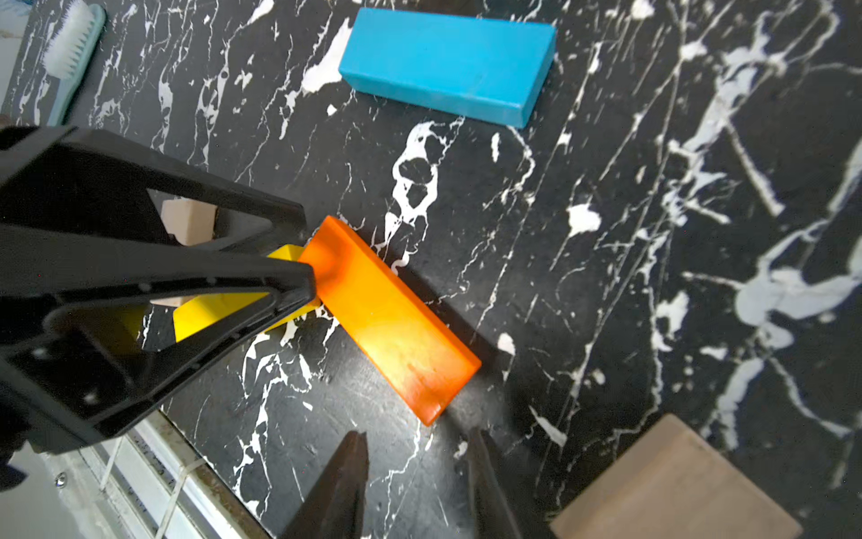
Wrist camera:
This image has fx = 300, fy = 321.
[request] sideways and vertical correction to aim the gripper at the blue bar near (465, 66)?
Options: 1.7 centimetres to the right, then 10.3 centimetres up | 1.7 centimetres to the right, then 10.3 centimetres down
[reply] 1.7 centimetres to the right, then 10.3 centimetres up
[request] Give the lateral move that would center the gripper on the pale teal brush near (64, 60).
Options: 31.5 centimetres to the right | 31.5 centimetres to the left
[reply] 31.5 centimetres to the left
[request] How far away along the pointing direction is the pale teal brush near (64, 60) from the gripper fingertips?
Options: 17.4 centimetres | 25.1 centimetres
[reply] 25.1 centimetres
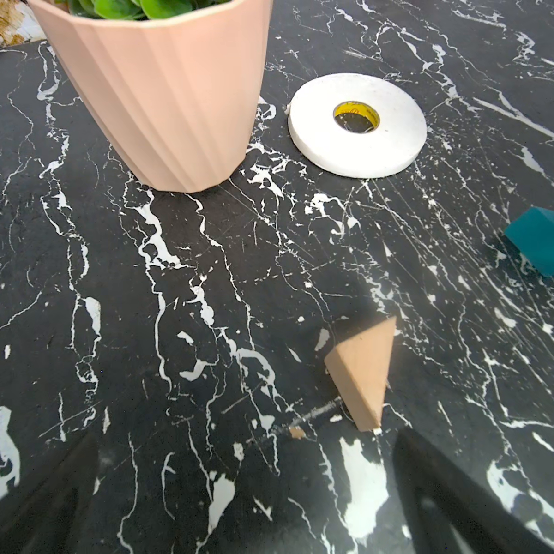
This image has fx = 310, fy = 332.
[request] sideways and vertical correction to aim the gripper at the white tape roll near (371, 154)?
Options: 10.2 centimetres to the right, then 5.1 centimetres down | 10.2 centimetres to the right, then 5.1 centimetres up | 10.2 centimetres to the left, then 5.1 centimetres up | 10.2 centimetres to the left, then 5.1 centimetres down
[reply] 10.2 centimetres to the right, then 5.1 centimetres up
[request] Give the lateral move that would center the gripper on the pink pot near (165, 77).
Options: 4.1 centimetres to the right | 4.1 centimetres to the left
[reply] 4.1 centimetres to the left
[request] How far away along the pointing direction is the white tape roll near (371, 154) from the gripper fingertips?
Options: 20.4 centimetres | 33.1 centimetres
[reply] 20.4 centimetres
